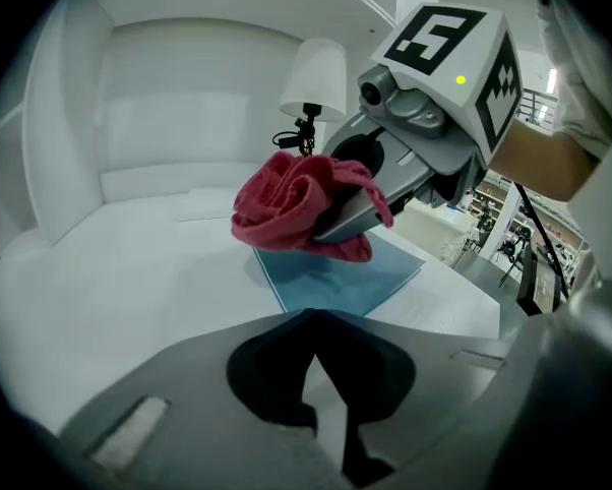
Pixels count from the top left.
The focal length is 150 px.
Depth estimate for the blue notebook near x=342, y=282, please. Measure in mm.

157 mm

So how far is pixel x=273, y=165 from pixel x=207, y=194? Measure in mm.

305 mm

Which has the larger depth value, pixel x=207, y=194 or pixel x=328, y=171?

pixel x=207, y=194

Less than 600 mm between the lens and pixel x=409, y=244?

yes

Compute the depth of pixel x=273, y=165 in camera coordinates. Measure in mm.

108 mm

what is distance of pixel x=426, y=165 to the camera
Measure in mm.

82 mm

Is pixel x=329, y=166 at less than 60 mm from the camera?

no

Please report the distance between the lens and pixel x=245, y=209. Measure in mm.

101 mm

